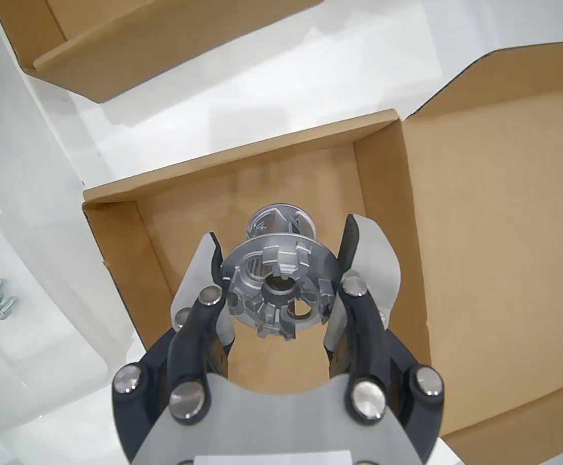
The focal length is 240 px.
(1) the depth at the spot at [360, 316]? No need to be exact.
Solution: Approximately 8 cm.
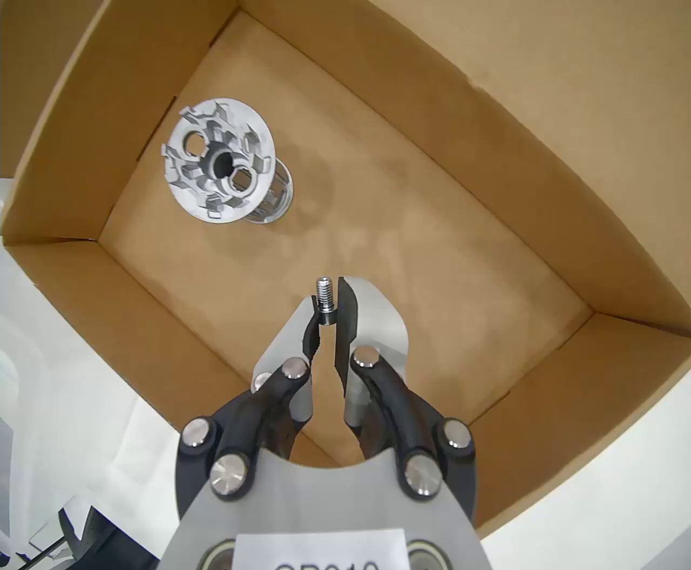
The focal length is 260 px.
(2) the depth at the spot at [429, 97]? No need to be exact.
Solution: Approximately 11 cm.
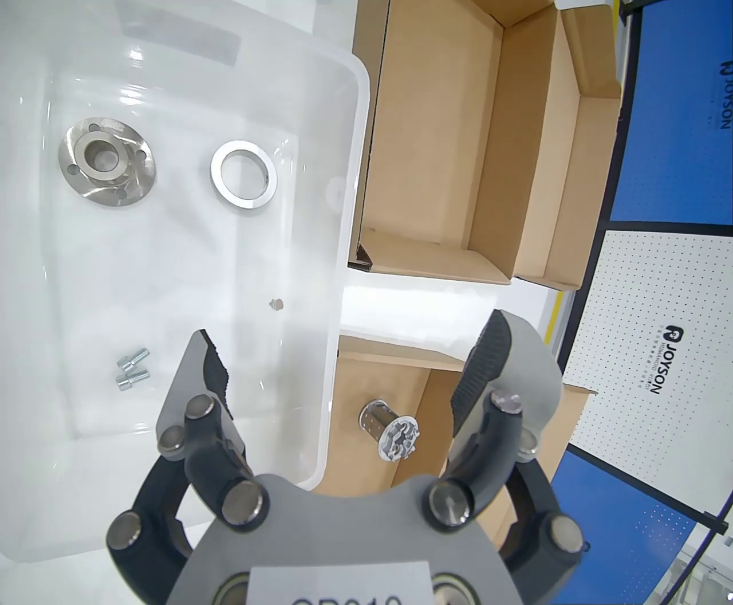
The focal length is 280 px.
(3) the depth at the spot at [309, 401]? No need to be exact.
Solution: Approximately 22 cm.
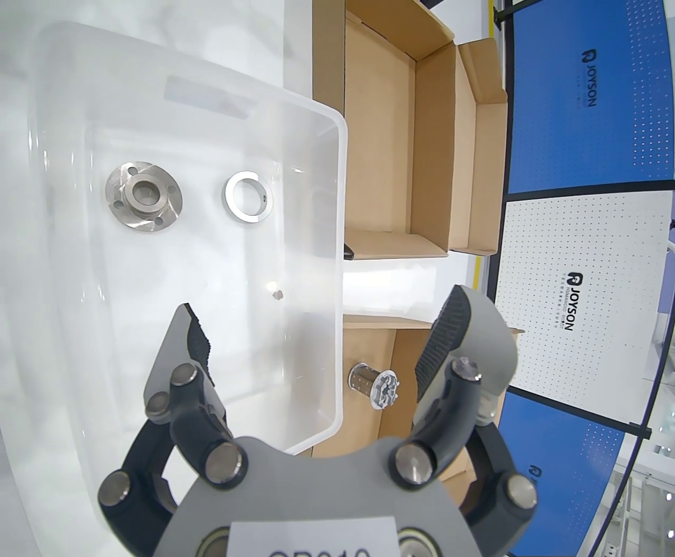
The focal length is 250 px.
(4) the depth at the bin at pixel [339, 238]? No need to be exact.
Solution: Approximately 23 cm.
